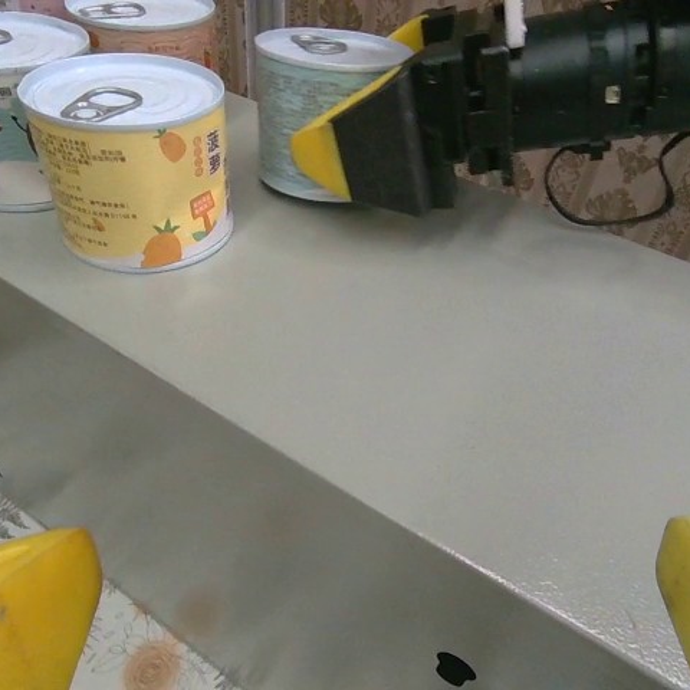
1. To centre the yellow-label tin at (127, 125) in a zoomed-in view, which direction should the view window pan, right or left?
left
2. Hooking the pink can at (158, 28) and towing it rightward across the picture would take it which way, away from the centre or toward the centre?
toward the centre
